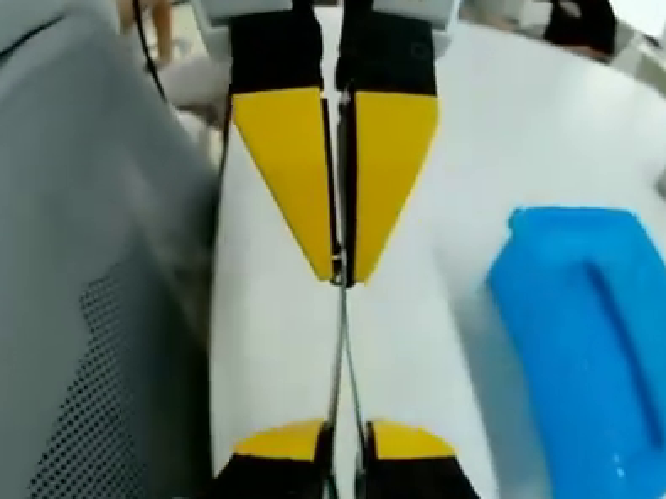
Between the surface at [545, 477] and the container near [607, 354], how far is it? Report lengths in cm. 9.4 centimeters
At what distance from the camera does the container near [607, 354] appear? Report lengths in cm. 17.4 centimeters
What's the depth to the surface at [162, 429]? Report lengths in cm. 16.5 centimeters
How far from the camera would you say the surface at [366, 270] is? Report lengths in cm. 8.7 centimeters
